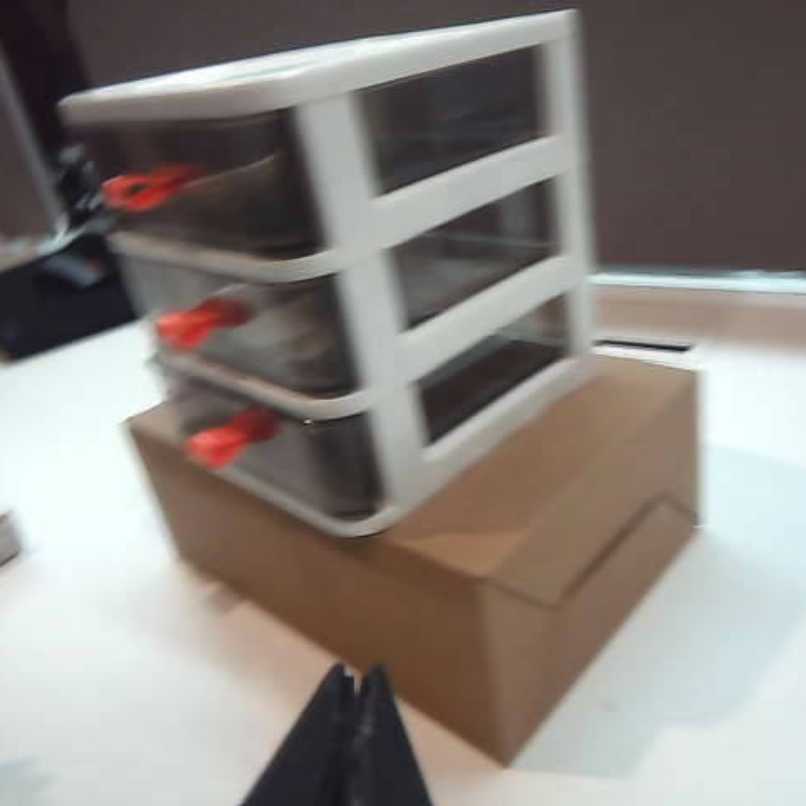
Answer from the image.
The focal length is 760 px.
If the robot picked up the box at (494, 591), which horizontal direction would it need to carry it to reach the bottom drawer at (318, 460)?
Left.
From the camera's perspective, does the white lid sit right or left of the hand?
Left.
Taking the white lid as the starting point, is the box at (494, 591) up or down in the frame?
Down.
